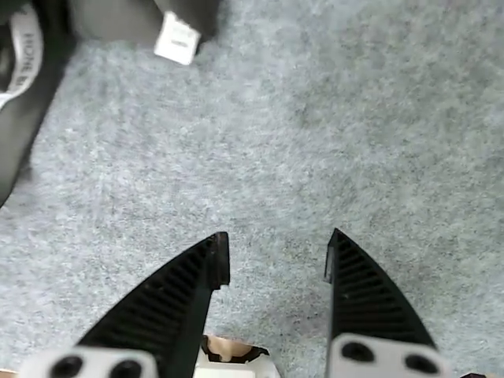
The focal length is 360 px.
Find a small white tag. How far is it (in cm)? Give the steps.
Location: (177, 41)
Edges: (172, 60), (183, 22)
Size in pixels = sqrt((183 - 172)**2 + (60 - 22)**2) = 40 px
True size ~ 1.3 cm
Depth = focal length * true size / size in pixels = 360 * 1.3 / 40 = 11.7 cm
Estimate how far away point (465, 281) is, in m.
0.220
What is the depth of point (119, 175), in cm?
18.5
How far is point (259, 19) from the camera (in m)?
0.144
